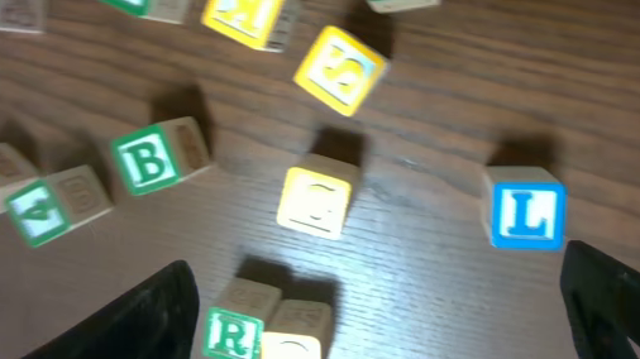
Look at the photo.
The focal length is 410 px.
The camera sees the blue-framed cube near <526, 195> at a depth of 17.7 cm.
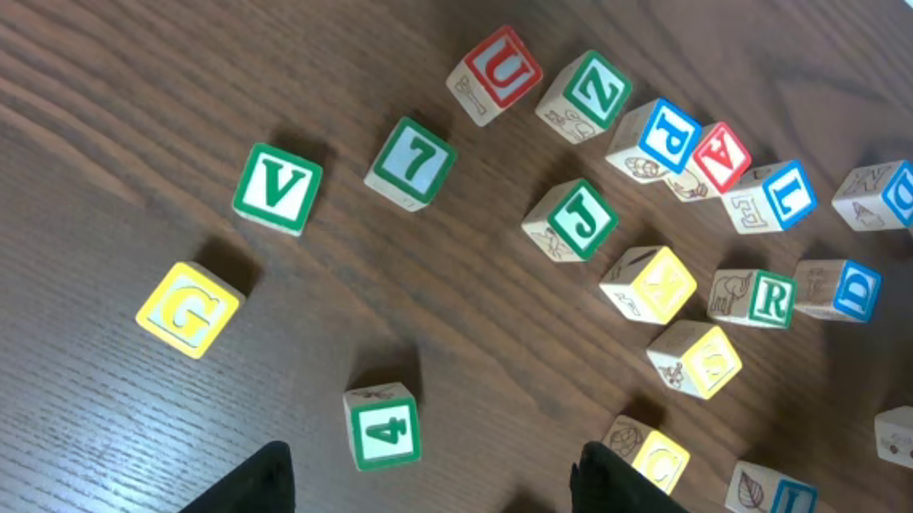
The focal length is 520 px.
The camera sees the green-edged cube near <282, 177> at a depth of 21.8 cm.
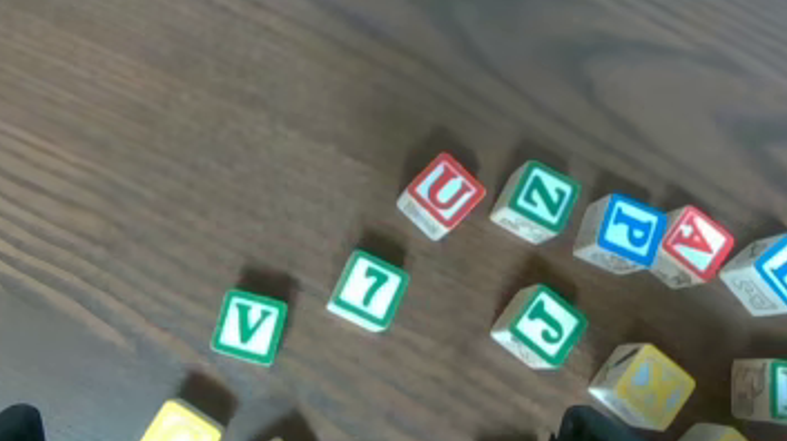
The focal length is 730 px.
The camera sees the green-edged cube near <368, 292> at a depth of 34.9 cm.
